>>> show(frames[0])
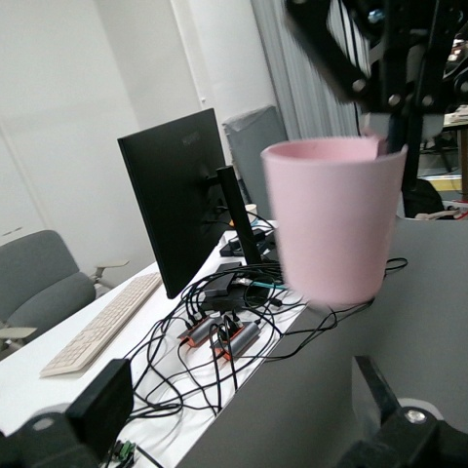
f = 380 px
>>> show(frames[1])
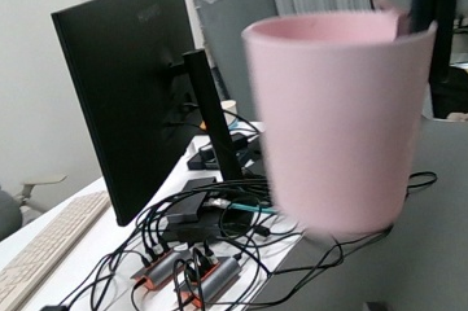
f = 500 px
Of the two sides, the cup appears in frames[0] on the right.
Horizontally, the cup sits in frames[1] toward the right.
